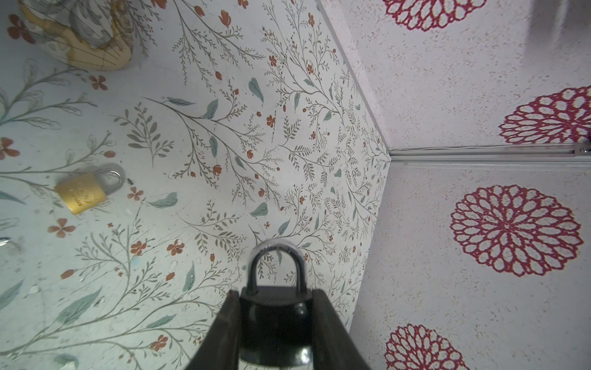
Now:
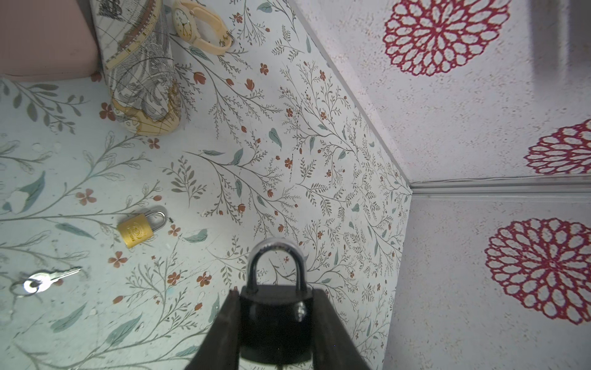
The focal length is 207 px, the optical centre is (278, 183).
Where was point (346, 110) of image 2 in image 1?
[334, 66]
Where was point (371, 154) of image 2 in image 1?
[356, 118]
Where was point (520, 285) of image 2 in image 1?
[477, 244]
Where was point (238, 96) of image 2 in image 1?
[210, 32]
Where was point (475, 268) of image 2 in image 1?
[440, 230]
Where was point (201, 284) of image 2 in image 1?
[173, 253]
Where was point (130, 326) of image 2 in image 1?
[88, 301]
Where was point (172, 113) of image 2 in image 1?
[120, 40]
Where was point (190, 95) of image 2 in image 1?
[145, 21]
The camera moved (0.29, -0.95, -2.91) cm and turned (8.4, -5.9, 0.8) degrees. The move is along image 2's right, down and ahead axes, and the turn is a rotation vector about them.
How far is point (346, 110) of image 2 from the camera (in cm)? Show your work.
In image 1: (334, 66)
Lens distortion: small, but non-square pixels can throw off triangulation
Depth ~ 46.1 cm
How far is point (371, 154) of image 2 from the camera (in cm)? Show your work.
In image 1: (356, 118)
Lens distortion: small
Corrected for the turn = (356, 118) rotated by (-8.4, 5.9, -0.8) degrees = (377, 147)
Disparity in y = 147 - 154 = -7 px, too small to triangulate
Depth ~ 52.3 cm
